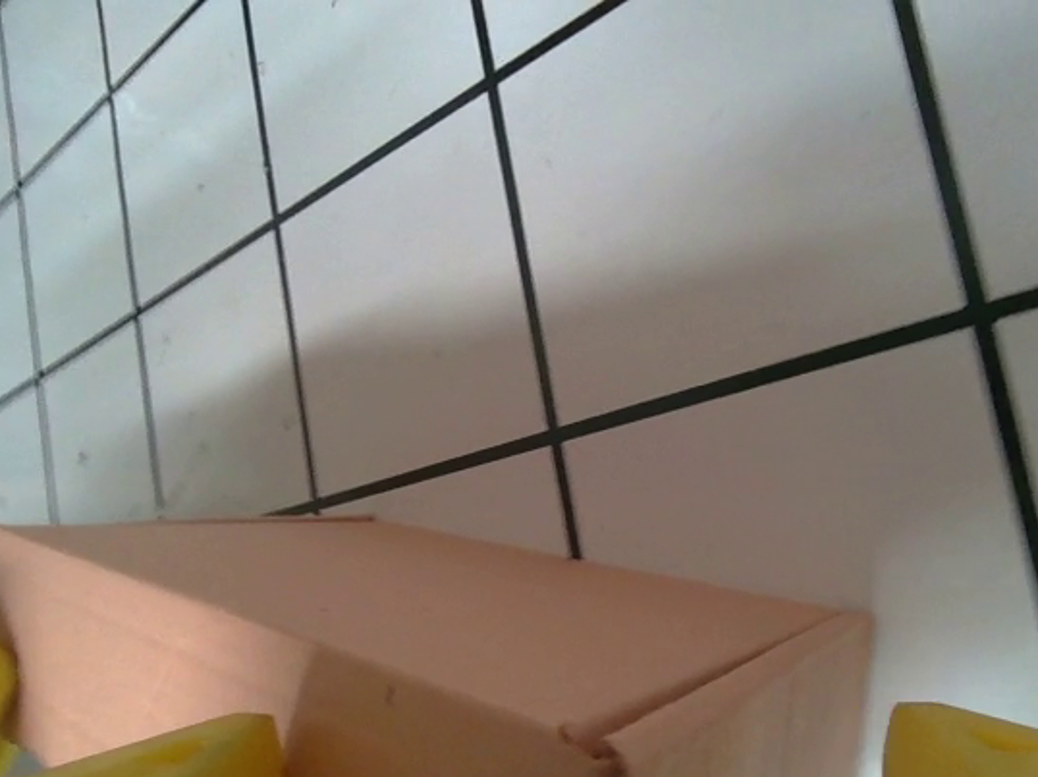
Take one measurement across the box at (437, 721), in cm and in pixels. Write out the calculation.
True size: about 16.0 cm
Endpoints: (20, 721), (863, 721)
Size in pixels = 863 - 20 = 843 px
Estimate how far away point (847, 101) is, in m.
0.15
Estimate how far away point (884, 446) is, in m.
0.15
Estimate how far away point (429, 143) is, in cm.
22.2
